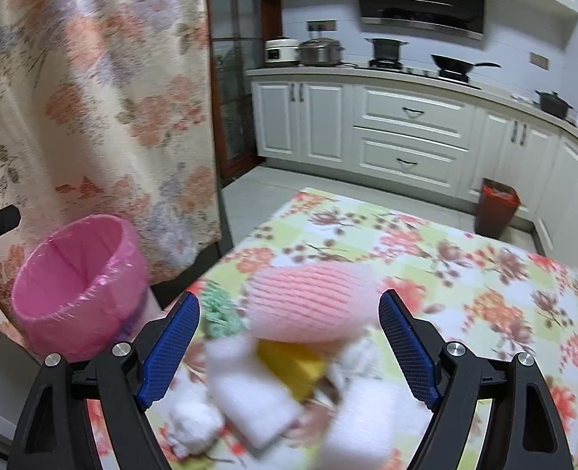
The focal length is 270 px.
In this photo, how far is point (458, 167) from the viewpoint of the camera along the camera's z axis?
1306 mm

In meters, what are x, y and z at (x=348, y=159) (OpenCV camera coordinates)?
(0.394, -0.495, 1.676)

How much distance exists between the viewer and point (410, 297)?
1.013 ft

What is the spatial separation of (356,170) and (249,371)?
165.5 centimetres

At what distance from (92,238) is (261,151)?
5.753 feet

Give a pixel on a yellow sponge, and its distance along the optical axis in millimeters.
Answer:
(293, 362), 205 millimeters

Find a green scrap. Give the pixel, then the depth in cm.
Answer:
[221,313], 27.1 cm

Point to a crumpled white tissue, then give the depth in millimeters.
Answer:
[195,421], 168 millimeters

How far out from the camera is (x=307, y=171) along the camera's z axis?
1.922 metres

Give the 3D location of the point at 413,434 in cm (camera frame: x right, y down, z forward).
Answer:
(11.4, 18.6, 17.6)

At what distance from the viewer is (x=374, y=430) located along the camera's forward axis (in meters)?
0.150

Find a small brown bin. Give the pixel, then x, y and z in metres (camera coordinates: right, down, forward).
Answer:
[498, 209], at (1.137, -0.129, 1.115)

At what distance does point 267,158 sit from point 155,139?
1.638 m

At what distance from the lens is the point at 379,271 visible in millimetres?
349

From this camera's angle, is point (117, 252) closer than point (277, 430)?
No

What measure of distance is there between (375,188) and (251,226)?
87.4cm

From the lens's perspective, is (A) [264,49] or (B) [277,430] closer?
(B) [277,430]

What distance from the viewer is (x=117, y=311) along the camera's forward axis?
0.897 feet

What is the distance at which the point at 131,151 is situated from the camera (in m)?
0.425

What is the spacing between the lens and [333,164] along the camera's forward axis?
5.755ft

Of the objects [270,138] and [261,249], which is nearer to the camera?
[261,249]

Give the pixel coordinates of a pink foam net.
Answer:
(310, 304)
